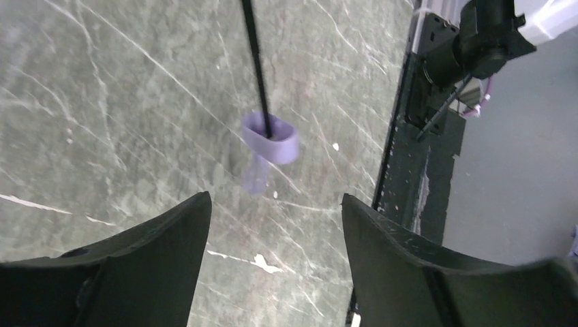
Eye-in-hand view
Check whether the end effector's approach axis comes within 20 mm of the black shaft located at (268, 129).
No.
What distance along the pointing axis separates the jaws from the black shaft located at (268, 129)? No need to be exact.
~9 cm.
